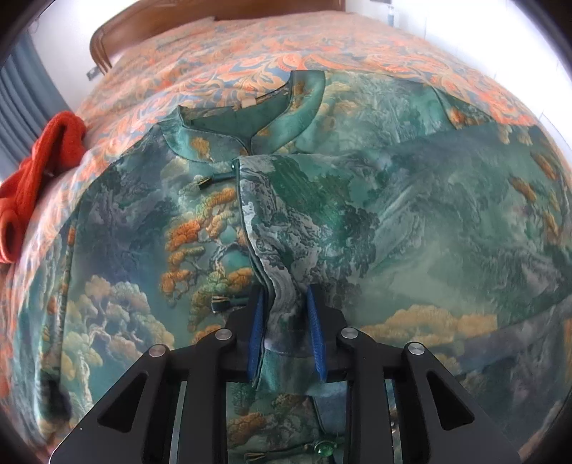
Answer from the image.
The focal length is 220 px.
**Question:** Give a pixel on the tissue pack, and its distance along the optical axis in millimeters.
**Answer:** I can't spot any tissue pack.

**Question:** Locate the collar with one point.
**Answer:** (250, 121)

